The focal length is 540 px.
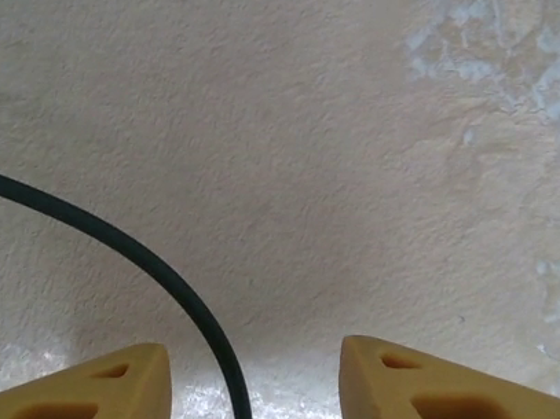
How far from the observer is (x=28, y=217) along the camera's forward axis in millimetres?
98

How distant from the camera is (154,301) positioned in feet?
0.347

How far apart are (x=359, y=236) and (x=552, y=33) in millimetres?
57

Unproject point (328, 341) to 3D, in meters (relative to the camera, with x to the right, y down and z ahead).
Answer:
(0.010, 0.027, 0.114)

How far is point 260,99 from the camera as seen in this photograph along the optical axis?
102 mm

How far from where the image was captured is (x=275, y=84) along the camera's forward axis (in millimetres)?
102

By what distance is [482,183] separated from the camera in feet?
0.370

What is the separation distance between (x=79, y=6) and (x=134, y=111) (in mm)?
21

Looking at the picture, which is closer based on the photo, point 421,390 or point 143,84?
point 421,390

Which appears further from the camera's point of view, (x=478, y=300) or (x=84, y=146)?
(x=478, y=300)

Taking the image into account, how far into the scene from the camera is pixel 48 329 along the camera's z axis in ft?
0.339

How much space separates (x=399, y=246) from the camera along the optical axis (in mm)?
112

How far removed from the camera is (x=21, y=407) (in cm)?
7.1

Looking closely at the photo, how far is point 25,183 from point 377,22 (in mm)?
74

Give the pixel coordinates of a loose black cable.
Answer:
(87, 220)

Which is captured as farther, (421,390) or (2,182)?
(2,182)

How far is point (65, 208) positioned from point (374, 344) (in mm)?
61

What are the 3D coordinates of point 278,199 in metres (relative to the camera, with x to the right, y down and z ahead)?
(0.000, -0.002, 0.106)
